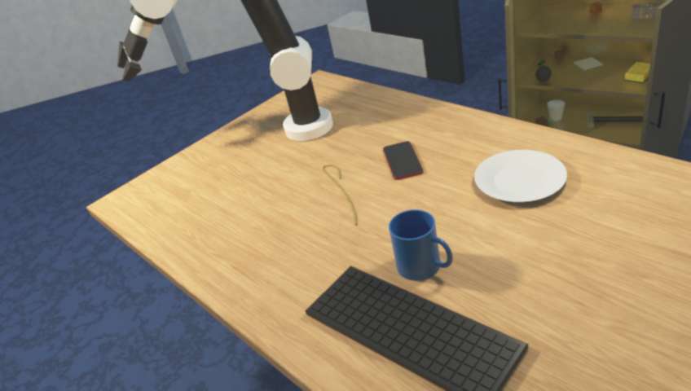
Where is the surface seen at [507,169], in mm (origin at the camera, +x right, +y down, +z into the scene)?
(352, -56, 1239)

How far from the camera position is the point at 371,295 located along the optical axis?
3.295ft

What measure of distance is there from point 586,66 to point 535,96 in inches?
12.60

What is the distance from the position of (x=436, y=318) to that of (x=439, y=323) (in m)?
0.013

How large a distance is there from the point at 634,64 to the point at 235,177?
1.841 metres

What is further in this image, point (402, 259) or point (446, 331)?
point (402, 259)

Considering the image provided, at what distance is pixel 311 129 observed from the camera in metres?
1.499

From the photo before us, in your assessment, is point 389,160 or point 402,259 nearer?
point 402,259

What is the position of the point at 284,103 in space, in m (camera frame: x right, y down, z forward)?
(-0.184, -0.279, 1.729)

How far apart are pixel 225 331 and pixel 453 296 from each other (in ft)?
4.118

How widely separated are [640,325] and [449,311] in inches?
11.36

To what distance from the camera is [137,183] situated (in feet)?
4.980

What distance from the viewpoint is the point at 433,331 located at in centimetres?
91.5

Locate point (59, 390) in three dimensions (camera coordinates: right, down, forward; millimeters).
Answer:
(-988, 675, 1968)

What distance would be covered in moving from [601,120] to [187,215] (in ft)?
6.547

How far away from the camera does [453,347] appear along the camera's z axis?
882 millimetres

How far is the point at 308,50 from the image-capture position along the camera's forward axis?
1.456 metres

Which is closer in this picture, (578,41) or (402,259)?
(402,259)

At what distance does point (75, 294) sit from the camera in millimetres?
2371

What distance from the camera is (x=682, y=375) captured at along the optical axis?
791mm

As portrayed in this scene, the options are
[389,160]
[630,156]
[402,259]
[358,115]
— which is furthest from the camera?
[358,115]

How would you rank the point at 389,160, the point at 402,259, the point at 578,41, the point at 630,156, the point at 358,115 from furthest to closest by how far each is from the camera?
1. the point at 578,41
2. the point at 358,115
3. the point at 389,160
4. the point at 630,156
5. the point at 402,259

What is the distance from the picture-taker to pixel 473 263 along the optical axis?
3.414 feet
